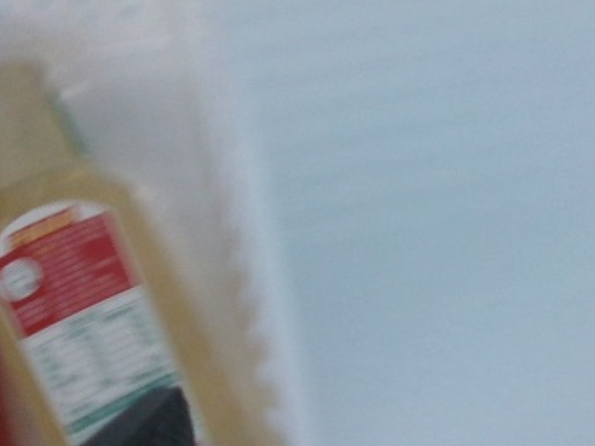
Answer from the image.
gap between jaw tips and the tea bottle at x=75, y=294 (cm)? 17.2 cm
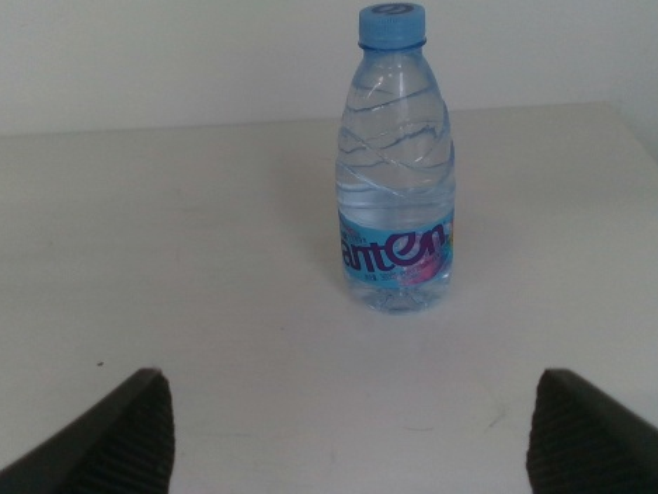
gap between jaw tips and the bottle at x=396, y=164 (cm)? 21.0 cm
